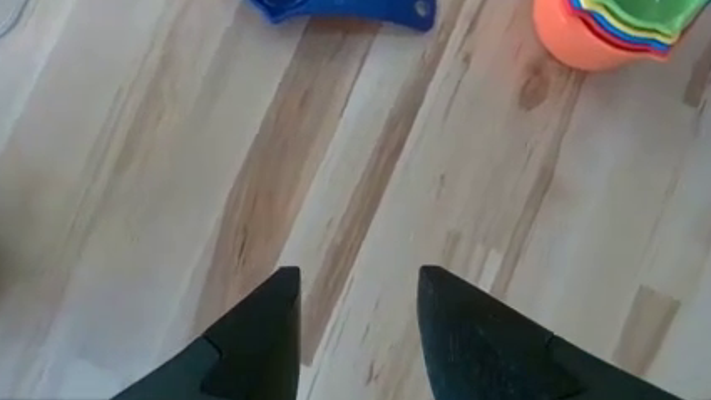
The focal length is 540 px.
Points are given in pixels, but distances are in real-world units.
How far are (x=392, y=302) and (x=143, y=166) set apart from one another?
0.176 m

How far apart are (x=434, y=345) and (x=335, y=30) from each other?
0.936 feet

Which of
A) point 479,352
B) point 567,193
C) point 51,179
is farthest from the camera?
point 567,193

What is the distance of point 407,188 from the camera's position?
1.147 feet

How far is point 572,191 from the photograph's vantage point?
36.8 cm

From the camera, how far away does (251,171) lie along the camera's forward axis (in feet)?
1.095

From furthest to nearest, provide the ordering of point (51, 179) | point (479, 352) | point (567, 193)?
1. point (567, 193)
2. point (51, 179)
3. point (479, 352)

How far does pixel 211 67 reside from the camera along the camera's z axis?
0.333 meters

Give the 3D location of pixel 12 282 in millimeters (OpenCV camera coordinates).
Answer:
(-204, 49, 306)

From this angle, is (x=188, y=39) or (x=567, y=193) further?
(x=567, y=193)

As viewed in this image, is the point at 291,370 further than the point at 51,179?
No

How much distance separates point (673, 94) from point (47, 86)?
410mm

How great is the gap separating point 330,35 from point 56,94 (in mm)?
174

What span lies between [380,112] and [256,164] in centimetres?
8.6

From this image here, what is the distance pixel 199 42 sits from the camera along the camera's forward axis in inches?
13.10

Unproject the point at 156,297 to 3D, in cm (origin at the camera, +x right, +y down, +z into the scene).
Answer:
(-12.1, 5.9, 32.0)

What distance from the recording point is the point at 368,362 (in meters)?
0.339

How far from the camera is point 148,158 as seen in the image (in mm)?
324

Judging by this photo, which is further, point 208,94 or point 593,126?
point 593,126

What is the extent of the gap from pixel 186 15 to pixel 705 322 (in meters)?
0.396

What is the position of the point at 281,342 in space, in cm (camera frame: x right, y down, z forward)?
(-1.1, 2.0, 7.7)

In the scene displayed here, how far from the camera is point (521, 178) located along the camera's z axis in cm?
36.2

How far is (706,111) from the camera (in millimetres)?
387
